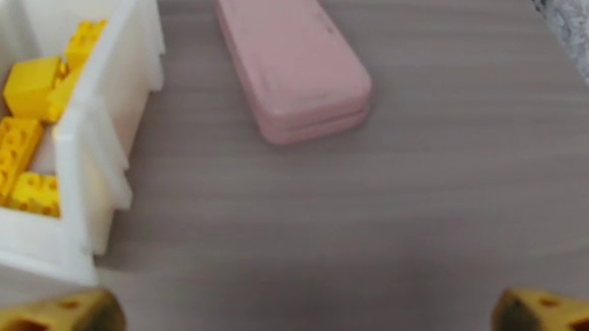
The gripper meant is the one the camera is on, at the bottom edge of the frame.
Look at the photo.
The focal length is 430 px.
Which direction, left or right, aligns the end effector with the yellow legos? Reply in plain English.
Left, that's it.

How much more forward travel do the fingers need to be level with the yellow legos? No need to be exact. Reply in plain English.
Estimated 0.12m.

